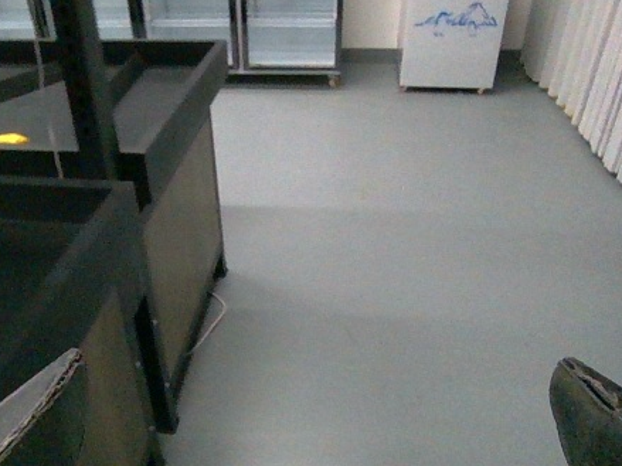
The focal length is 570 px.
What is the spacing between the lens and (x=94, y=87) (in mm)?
834

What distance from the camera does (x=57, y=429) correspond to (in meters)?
0.083

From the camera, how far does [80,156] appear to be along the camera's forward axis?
873 mm

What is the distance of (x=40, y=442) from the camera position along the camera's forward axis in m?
0.078

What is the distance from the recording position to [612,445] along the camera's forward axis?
0.281 feet

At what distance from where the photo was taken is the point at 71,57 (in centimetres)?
81.3
